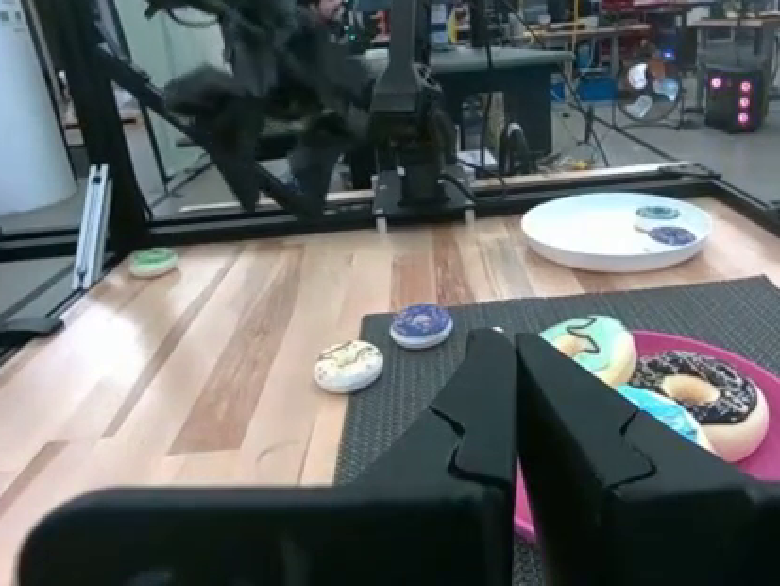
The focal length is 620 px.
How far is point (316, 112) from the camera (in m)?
0.53
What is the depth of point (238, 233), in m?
0.75
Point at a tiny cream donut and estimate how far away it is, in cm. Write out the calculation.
Location: (348, 367)
Edge pixels: (316, 366), (382, 366)
Size in the image = 382 - 316 = 66 px
Physical size: about 4.7 cm
Depth = focal length * physical size / size in the image = 620 * 4.7 / 66 = 44.2 cm
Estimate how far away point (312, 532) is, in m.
0.04
